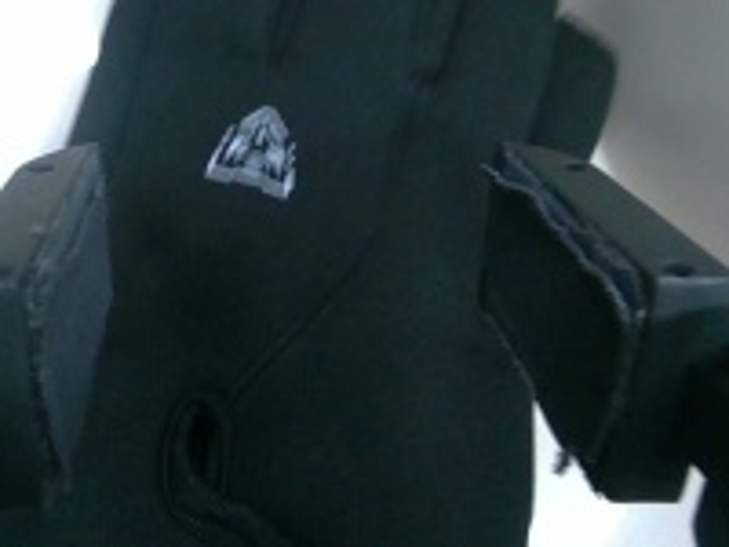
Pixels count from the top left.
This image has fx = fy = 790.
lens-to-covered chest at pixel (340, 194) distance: Not in view
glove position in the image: (333, 60)
